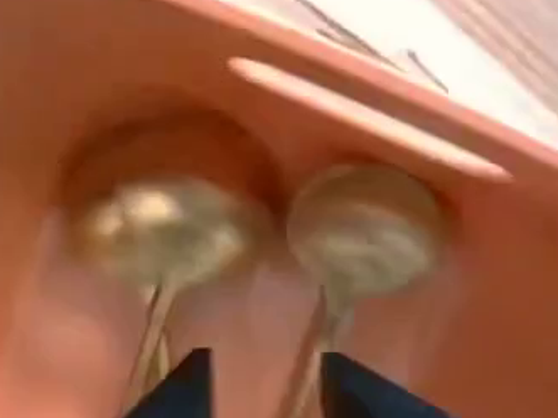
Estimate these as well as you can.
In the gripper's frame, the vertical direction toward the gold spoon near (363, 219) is up.
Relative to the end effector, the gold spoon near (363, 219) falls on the right.
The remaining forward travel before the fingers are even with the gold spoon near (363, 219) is 0.031 meters.
